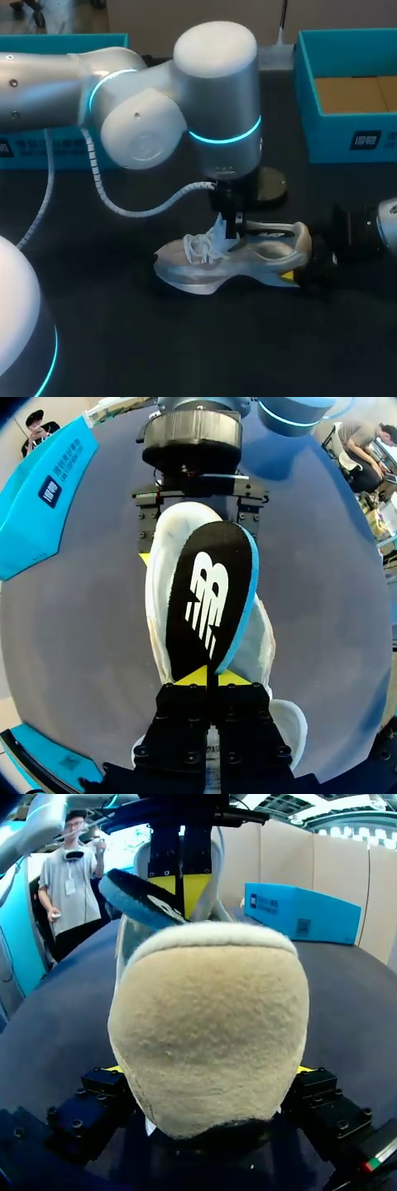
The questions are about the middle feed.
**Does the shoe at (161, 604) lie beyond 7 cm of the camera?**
yes

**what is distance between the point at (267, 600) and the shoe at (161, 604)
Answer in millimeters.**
roughly 143 mm

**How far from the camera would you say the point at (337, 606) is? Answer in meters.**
roughly 0.203 m

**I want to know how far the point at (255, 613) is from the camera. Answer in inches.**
roughly 4.4 in

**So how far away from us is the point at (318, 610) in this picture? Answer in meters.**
roughly 0.204 m

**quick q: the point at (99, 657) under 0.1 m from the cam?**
no

